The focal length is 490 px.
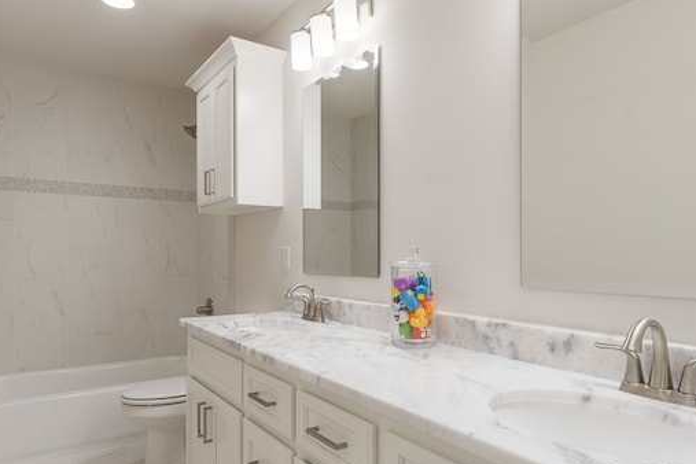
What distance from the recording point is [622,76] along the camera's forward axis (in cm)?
116

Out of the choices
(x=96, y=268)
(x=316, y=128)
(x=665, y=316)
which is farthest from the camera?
(x=96, y=268)

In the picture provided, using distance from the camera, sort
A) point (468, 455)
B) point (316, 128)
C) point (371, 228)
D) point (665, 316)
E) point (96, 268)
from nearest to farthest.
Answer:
point (468, 455) → point (665, 316) → point (371, 228) → point (316, 128) → point (96, 268)

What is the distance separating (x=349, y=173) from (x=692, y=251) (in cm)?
131

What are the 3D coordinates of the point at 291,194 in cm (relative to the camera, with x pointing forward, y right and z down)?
(250, -29, -19)

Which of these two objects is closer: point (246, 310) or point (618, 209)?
point (618, 209)

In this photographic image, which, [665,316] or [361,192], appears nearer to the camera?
[665,316]

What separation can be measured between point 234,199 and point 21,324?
194 cm

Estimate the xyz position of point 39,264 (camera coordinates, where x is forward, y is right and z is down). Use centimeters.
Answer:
(331, -212, 22)

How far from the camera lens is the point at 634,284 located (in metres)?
1.12

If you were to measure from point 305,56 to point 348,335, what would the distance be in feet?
4.29

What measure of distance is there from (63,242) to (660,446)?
3618 mm

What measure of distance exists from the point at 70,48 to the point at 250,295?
76.4 inches

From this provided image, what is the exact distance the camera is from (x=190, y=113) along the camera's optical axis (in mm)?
3936

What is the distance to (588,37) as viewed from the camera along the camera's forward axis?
1249mm

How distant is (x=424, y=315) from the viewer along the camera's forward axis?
58.8 inches

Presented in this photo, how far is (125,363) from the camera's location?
348cm

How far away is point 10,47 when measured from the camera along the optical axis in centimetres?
311

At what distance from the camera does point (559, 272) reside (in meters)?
1.27

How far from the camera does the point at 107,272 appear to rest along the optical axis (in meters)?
3.56

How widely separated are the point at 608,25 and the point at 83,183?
11.2 feet

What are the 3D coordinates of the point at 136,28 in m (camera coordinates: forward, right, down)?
(2.82, -1.21, -1.17)
